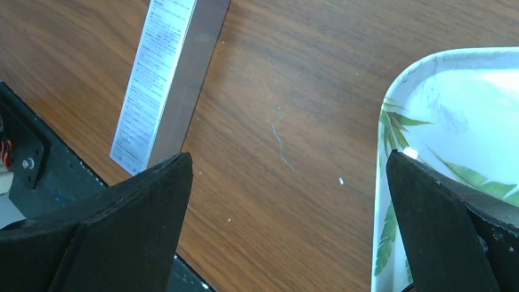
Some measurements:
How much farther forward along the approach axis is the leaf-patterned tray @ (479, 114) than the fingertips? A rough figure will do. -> About 5 cm along the axis.
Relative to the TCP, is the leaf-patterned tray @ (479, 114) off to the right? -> Yep
